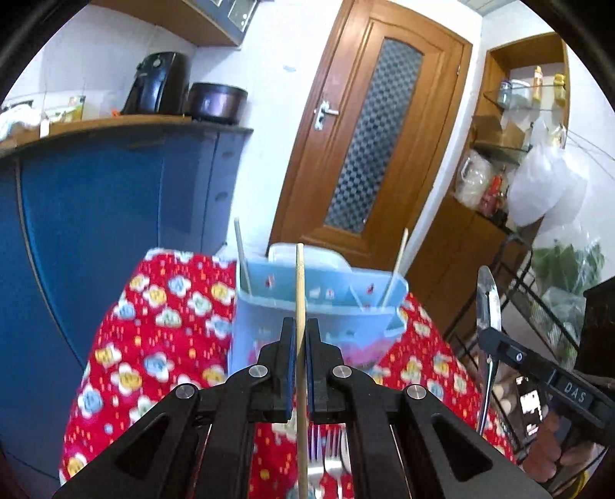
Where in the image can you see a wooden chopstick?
(301, 276)

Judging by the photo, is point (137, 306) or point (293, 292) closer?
point (293, 292)

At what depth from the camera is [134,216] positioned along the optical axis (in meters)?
0.531

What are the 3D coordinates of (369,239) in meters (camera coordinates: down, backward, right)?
(-0.148, -1.473, 0.427)

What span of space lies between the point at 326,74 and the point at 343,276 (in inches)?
50.72

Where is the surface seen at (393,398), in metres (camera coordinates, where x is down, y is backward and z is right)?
(0.047, -0.068, 0.031)

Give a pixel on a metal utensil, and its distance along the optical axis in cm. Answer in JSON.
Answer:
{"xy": [486, 296], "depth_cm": 15.0}

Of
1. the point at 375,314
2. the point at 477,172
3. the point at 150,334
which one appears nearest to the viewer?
the point at 375,314

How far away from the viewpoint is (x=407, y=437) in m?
0.054

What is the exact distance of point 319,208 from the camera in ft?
4.580

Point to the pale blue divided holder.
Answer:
(319,303)

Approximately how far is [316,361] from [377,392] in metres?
0.028

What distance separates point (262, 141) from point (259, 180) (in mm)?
241

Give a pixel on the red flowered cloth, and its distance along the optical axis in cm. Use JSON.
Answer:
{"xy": [162, 319], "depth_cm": 28.1}

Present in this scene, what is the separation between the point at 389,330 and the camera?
0.791 ft

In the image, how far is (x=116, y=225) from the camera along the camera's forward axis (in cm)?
46.2

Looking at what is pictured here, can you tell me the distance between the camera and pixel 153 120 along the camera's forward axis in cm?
42.7

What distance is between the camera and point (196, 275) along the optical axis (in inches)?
14.78

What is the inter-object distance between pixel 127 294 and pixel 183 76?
87.4 centimetres

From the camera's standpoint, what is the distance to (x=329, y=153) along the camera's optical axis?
4.038 feet

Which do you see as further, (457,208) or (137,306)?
(457,208)
